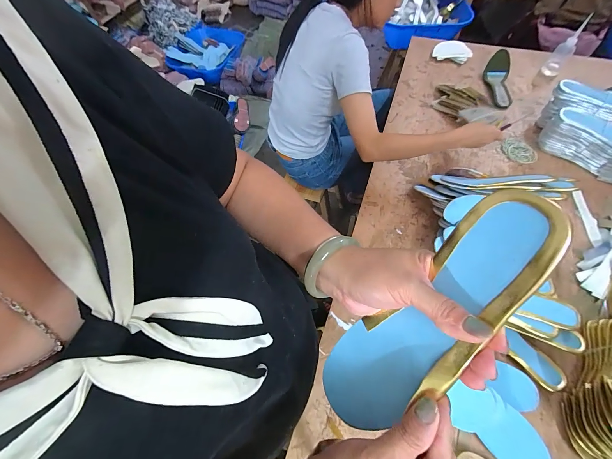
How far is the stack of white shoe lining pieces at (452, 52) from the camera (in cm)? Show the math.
Edges: (433, 49), (472, 55)
Real size ~ 16.5 cm
Size in pixels = sqrt((472 - 433)**2 + (55 - 49)**2) = 39 px
Focal length ~ 270 px
Distance = focal length * real size / size in pixels = 270 * 16.5 / 39 = 114.2 cm
